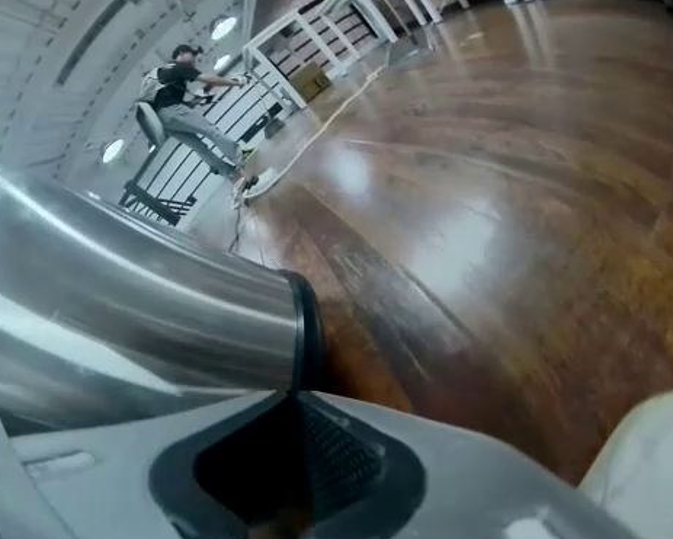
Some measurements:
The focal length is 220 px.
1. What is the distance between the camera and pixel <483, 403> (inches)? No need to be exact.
around 5 inches
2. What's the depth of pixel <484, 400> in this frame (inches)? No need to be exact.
around 5 inches
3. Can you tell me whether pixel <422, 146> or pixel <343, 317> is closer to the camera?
pixel <343, 317>
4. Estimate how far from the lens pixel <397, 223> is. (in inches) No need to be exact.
around 11 inches
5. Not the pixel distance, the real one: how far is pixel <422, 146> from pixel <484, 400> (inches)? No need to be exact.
around 14 inches
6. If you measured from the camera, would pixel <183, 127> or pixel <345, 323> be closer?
pixel <345, 323>
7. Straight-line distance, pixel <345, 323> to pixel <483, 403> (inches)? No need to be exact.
around 6 inches
